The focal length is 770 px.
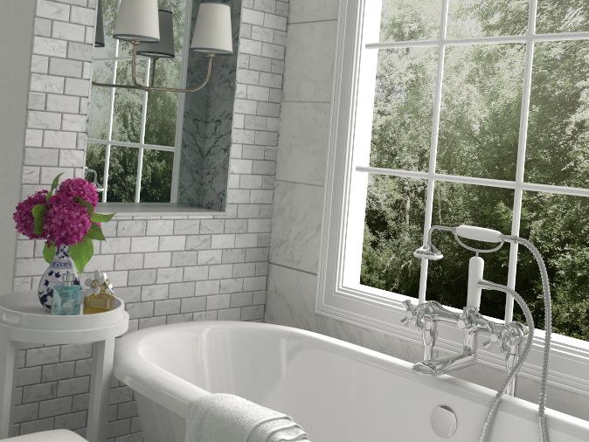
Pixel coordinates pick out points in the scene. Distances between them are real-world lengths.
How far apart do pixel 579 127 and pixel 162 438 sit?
653 cm

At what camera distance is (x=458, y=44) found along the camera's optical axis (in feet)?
9.45

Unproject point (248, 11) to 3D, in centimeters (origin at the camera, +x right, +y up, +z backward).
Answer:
(-20, 93, -336)

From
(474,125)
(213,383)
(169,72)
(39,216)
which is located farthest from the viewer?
(474,125)

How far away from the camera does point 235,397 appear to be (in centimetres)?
216

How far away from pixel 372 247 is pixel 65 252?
751 cm

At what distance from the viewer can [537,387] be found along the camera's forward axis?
104 inches

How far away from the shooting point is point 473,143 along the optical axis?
8.78 metres

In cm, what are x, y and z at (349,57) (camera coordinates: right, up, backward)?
(23, 70, -325)

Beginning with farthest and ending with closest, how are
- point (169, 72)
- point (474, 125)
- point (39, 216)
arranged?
point (474, 125) → point (169, 72) → point (39, 216)

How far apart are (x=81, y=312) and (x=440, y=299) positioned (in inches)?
275

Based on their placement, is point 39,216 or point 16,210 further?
point 16,210

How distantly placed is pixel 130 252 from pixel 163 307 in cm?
29

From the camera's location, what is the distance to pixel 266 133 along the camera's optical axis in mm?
3530

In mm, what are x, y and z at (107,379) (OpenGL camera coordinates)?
(-593, -498, -2517)

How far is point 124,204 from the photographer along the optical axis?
329cm

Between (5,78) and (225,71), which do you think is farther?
(225,71)

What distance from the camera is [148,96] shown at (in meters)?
3.30

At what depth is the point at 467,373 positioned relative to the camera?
2851 millimetres

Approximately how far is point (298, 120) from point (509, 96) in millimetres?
5542

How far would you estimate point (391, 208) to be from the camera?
967cm

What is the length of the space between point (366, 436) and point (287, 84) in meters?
1.59

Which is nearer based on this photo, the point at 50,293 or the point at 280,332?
the point at 50,293
